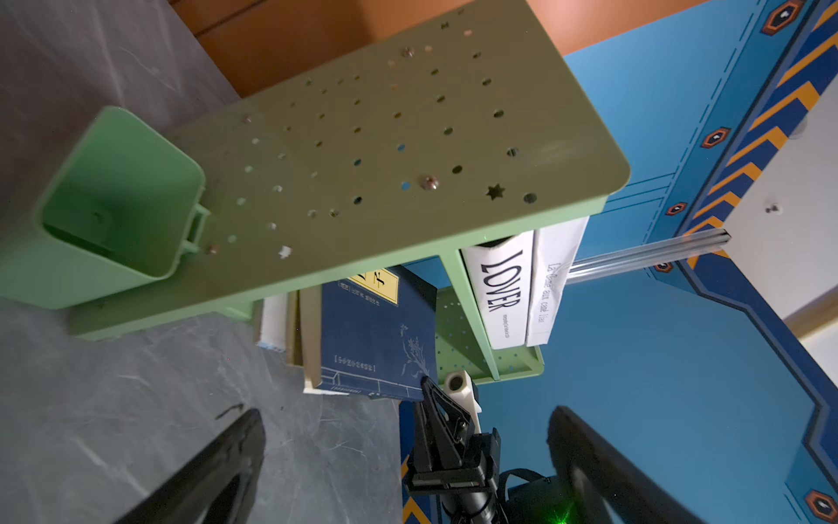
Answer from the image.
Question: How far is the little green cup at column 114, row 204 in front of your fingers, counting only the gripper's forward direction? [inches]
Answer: Approx. 6.5 inches.

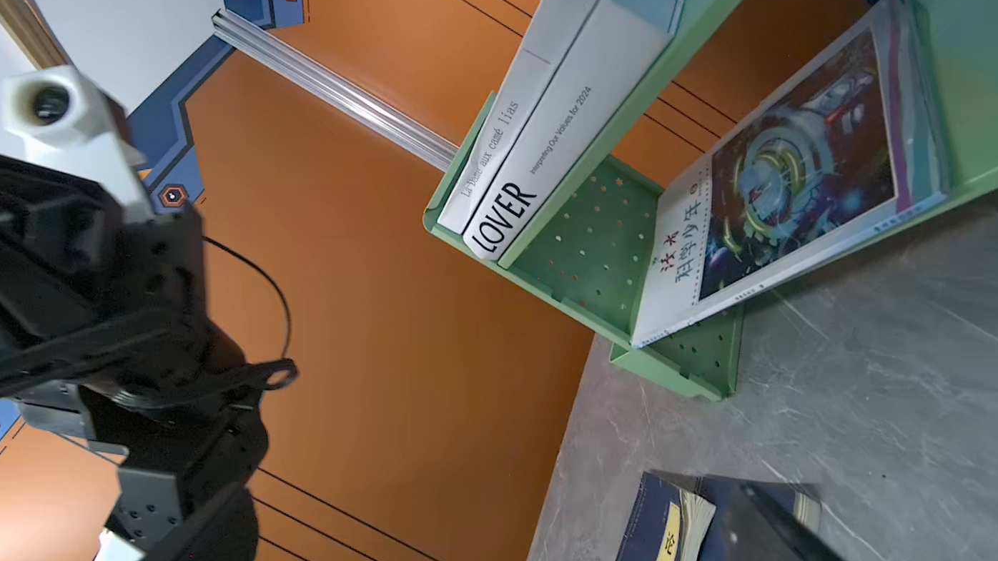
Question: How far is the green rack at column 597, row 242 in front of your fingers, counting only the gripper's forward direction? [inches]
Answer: Approx. 15.5 inches.

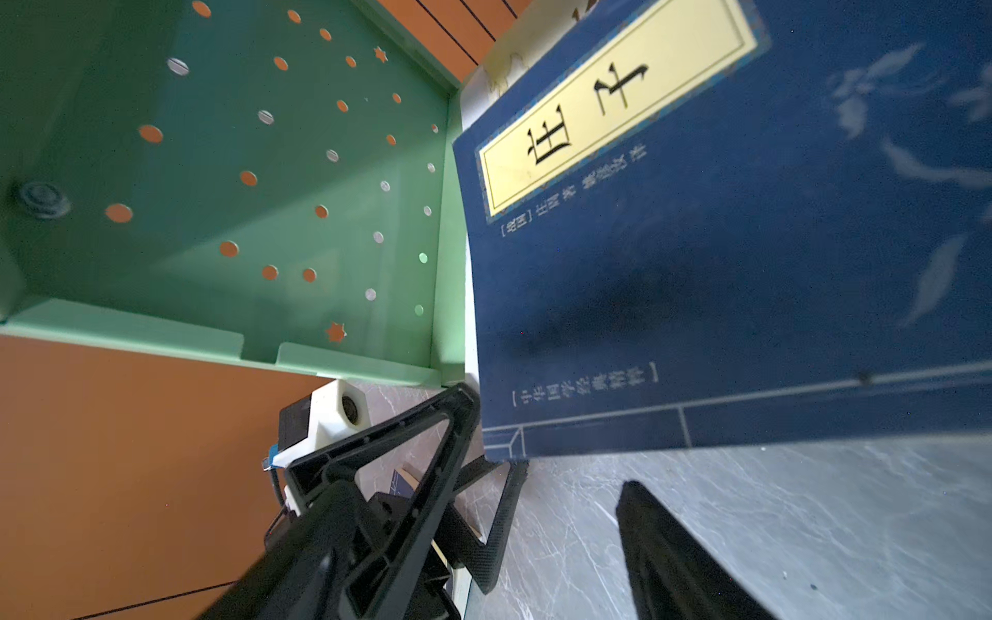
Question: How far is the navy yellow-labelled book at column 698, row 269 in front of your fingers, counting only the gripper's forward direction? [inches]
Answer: Approx. 0.9 inches.

